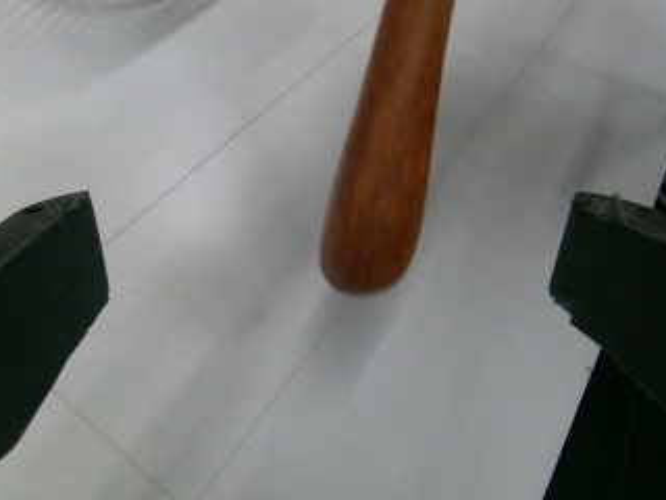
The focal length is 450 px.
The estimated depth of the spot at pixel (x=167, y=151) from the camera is 20.3 cm.
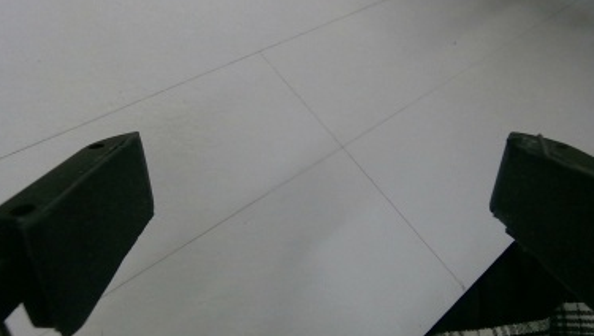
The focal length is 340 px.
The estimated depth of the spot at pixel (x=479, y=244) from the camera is 19.9 cm.
